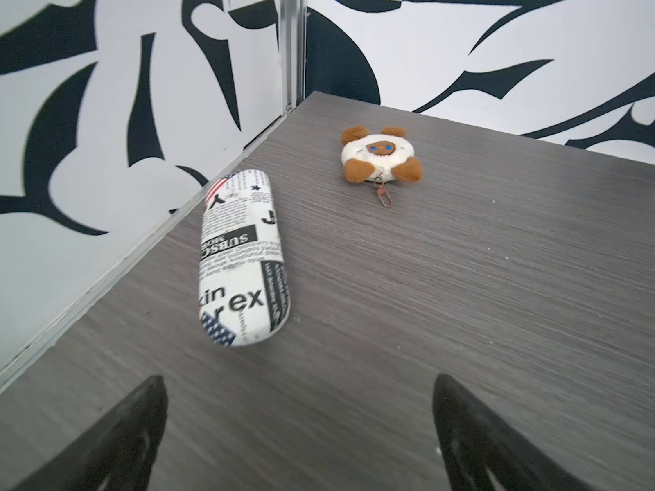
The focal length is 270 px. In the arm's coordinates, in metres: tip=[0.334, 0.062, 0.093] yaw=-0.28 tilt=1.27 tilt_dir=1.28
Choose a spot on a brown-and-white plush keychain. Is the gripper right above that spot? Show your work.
Brown-and-white plush keychain: at (378, 155)
Where the gripper would land: (289, 445)
Gap right in the image ≈ 0.086 m
Gap up in the image ≈ 0.217 m
Image right, in the arm's axes = (cos(yaw), sin(yaw)) = (cos(-0.28), sin(-0.28)) = (0.961, -0.276)
Image up, in the arm's axes = (-sin(yaw), cos(yaw)) = (0.276, 0.961)
Move = gap right · image right + gap up · image up = 0.086 · (0.961, -0.276) + 0.217 · (0.276, 0.961) = (0.143, 0.185) m
Target = tip + move = (0.334, 0.062) + (0.143, 0.185) = (0.477, 0.247) m
Length of the move = √(0.143² + 0.185²) = 0.234 m
Lined up (within 0.02 m)? 0.234 ≥ 0.02, so no
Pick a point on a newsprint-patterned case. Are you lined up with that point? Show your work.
Newsprint-patterned case: at (240, 260)
Where the gripper would land: (289, 445)
Gap right in the image ≈ -0.034 m
Gap up in the image ≈ 0.090 m
Image right, in the arm's axes = (cos(yaw), sin(yaw)) = (cos(-0.28), sin(-0.28)) = (0.961, -0.276)
Image up, in the arm's axes = (-sin(yaw), cos(yaw)) = (0.276, 0.961)
Move = gap right · image right + gap up · image up = -0.034 · (0.961, -0.276) + 0.090 · (0.276, 0.961) = (-0.008, 0.096) m
Target = tip + move = (0.334, 0.062) + (-0.008, 0.096) = (0.326, 0.158) m
Length of the move = √((-0.008)² + 0.096²) = 0.096 m
Lined up (within 0.02 m)? 0.096 ≥ 0.02, so no
